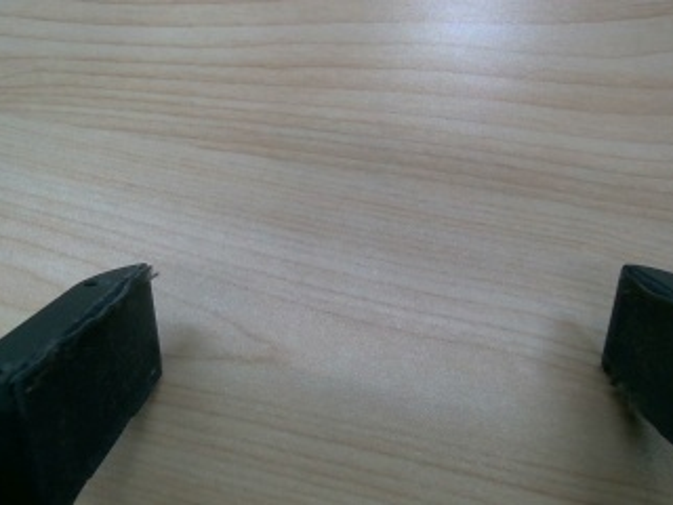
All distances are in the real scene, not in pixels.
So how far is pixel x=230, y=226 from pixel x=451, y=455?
Approx. 7.1 cm
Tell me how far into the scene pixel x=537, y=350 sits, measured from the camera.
Approx. 9.7 cm
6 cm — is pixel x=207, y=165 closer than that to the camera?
No
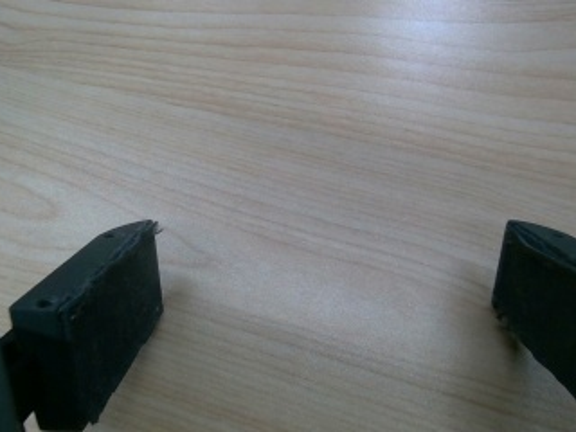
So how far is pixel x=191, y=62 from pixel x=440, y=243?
Approx. 10.6 cm
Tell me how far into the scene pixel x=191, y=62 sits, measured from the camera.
Approx. 14.2 cm
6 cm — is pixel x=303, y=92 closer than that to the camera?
No
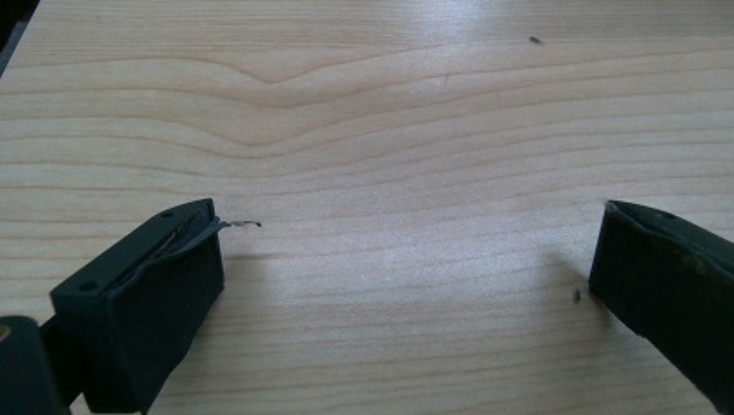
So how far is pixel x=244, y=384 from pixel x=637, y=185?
Approx. 12.4 cm
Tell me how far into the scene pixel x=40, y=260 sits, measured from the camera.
Approx. 10.6 cm
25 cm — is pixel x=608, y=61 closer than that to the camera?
Yes
